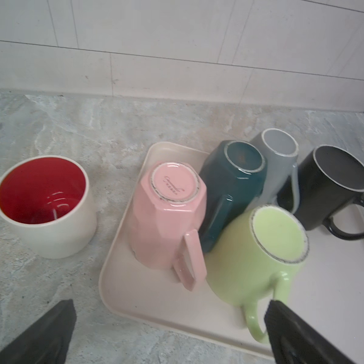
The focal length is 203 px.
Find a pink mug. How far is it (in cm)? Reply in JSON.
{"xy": [165, 221], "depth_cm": 18.1}
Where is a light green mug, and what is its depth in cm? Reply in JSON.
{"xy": [260, 261], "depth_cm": 17.8}
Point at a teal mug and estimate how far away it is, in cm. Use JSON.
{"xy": [232, 188], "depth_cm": 22.1}
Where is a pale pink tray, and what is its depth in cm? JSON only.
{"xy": [141, 299], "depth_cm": 23.3}
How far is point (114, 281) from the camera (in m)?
0.239
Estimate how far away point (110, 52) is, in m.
0.417
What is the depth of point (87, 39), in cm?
39.2
